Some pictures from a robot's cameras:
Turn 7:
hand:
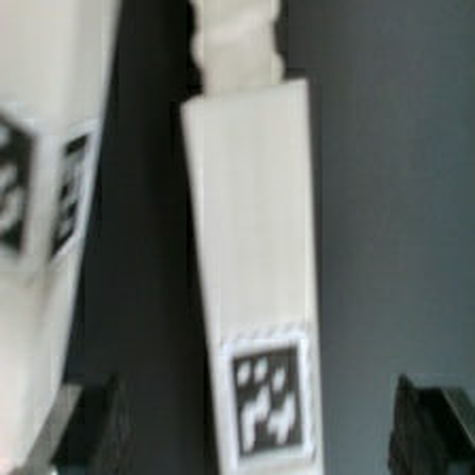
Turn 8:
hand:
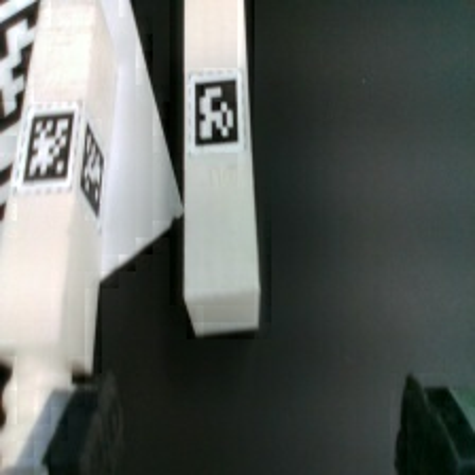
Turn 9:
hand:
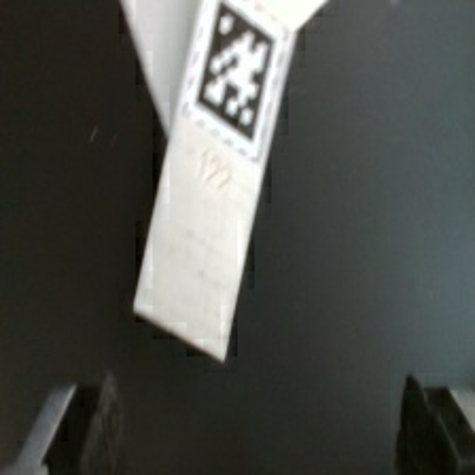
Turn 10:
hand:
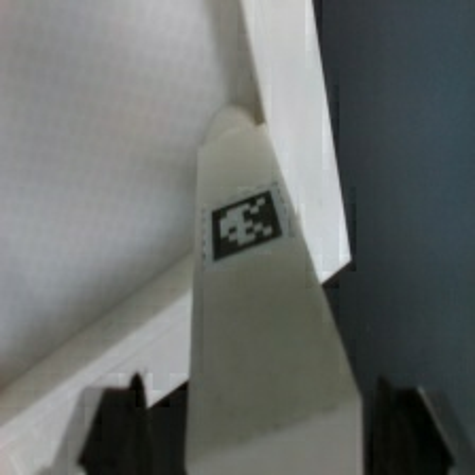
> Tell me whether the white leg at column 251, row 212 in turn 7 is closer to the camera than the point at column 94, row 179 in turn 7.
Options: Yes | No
Yes
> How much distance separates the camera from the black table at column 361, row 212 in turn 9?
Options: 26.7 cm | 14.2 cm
14.2 cm
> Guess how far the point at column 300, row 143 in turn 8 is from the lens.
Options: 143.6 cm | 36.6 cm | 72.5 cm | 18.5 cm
18.5 cm
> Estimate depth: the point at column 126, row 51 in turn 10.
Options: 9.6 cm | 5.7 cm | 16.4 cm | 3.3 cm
16.4 cm
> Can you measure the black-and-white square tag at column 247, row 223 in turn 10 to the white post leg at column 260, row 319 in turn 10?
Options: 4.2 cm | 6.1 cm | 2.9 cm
2.9 cm
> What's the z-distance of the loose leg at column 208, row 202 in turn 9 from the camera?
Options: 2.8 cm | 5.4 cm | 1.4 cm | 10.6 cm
10.6 cm
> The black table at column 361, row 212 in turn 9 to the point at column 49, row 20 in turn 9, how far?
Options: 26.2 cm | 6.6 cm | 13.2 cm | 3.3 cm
13.2 cm
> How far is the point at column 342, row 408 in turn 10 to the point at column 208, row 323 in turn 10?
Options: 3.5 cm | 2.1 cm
3.5 cm
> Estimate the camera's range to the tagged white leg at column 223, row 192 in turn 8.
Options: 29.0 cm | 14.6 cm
14.6 cm
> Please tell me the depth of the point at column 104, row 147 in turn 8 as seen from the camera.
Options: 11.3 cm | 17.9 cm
17.9 cm
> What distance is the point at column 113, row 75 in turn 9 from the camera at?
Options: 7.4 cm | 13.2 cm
13.2 cm
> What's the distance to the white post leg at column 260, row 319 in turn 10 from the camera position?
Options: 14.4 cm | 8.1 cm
8.1 cm
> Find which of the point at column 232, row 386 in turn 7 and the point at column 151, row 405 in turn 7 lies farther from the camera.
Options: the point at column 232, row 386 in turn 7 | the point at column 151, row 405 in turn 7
the point at column 151, row 405 in turn 7
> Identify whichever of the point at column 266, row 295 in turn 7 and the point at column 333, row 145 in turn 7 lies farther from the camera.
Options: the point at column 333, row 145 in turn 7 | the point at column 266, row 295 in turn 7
the point at column 333, row 145 in turn 7
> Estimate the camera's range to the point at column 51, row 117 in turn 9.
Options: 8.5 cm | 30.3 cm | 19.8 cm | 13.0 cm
13.0 cm
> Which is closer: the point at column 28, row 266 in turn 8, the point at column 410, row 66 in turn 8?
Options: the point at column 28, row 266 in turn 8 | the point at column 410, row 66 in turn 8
the point at column 28, row 266 in turn 8
